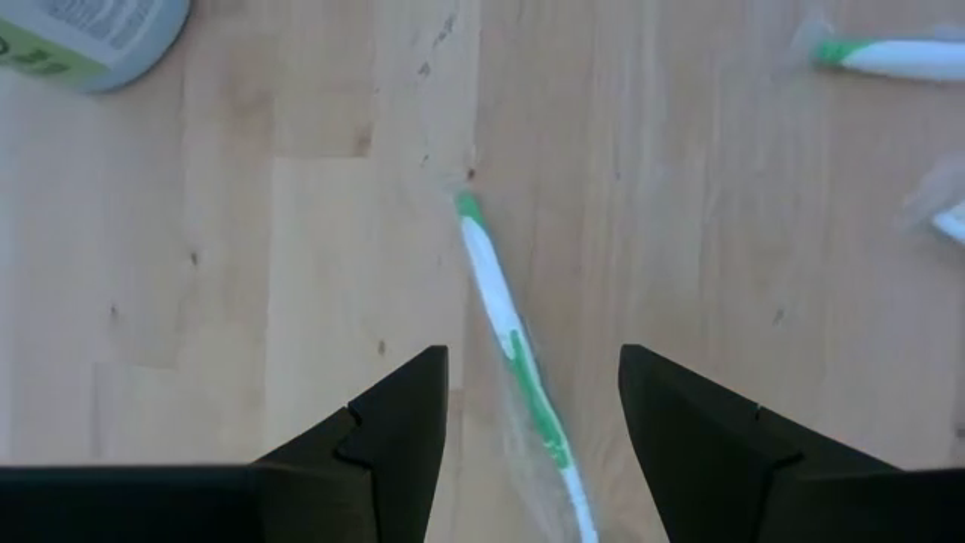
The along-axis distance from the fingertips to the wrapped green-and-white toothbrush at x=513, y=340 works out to 3.2 in.
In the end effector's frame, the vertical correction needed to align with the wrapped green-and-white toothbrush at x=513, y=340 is 1.4 in down.
